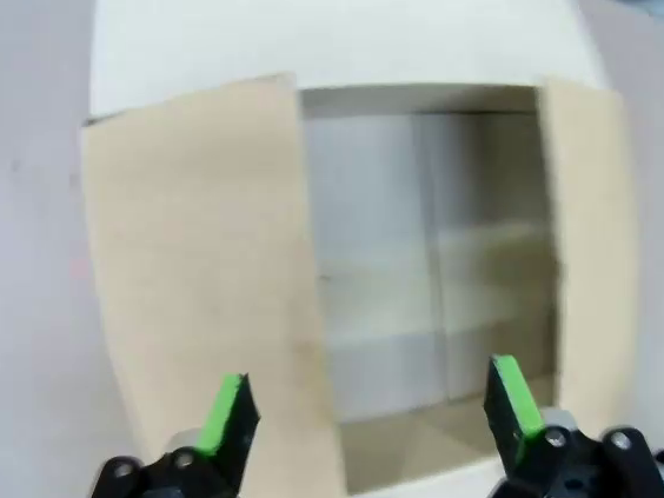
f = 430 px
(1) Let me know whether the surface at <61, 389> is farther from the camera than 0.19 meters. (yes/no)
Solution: Yes
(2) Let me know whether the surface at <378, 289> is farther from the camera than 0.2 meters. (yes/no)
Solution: Yes
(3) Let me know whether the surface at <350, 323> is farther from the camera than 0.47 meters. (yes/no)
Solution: No
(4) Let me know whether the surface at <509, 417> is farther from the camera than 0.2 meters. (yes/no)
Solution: No
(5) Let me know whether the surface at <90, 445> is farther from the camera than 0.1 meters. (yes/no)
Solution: Yes
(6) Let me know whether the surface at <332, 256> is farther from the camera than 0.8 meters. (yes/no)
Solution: No
